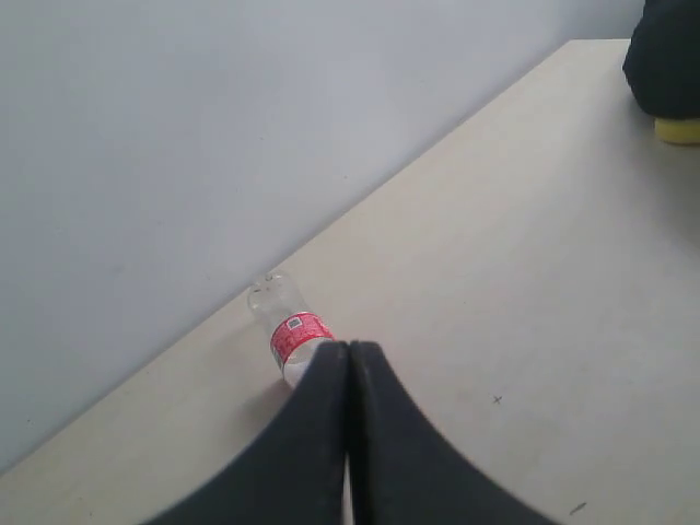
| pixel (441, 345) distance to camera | 53.1 centimeters |
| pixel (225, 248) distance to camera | 70.6 centimeters |
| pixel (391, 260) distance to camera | 67.1 centimeters |
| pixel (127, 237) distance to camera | 62.1 centimeters |
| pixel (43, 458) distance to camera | 62.5 centimeters |
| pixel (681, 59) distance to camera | 56.8 centimeters |
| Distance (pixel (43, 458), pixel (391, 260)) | 46.5 centimeters |
